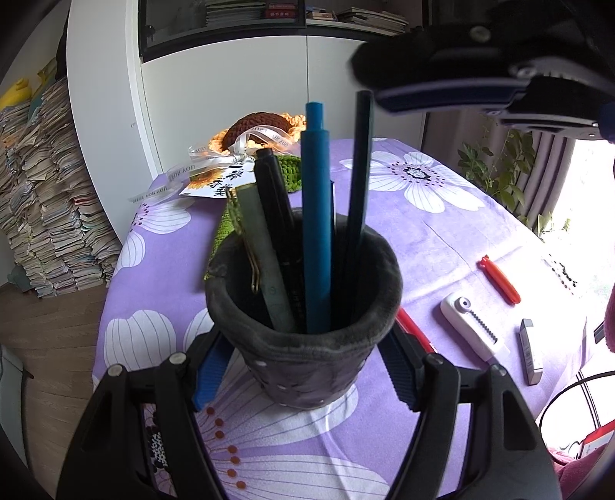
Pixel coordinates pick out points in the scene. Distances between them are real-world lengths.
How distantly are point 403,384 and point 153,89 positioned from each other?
32.74 inches

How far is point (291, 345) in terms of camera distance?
6.0 cm

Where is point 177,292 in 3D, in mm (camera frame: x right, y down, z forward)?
(-120, 38, 190)

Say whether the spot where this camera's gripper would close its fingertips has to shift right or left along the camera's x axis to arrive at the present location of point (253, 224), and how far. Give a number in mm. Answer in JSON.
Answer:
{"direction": "left", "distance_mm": 21}

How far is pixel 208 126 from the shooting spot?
617mm

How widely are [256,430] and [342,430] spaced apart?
53 millimetres

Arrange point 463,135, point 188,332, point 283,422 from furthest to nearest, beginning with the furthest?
1. point 463,135
2. point 188,332
3. point 283,422

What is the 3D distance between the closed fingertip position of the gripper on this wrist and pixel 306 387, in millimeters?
53

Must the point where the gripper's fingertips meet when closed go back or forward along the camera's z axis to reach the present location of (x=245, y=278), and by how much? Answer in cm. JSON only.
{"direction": "back", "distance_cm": 3.0}

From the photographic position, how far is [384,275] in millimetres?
79

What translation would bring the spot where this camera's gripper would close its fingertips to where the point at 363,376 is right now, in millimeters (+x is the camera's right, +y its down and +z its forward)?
(37, 49, 9)

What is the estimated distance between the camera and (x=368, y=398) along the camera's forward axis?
0.128m

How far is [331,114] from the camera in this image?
72.2 cm

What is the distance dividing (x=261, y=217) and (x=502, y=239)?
0.321 metres

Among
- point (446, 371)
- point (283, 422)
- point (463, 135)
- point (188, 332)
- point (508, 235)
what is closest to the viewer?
point (446, 371)

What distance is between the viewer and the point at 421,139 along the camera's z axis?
0.894 m

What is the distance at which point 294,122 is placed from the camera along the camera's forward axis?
0.422 m

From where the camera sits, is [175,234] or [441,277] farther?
[175,234]

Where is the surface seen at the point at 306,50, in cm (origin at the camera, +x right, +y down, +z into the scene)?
(-0.8, -62.7, 54.0)

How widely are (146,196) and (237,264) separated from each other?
0.358 meters

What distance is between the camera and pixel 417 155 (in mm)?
444

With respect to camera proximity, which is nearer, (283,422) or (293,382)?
(293,382)

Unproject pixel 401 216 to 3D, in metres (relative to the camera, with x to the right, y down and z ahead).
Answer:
(0.115, -0.044, 0.277)

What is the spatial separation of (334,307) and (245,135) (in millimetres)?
292

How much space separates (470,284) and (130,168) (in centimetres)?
84.5

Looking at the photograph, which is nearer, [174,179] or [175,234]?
[175,234]

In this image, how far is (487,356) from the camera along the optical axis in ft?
0.420
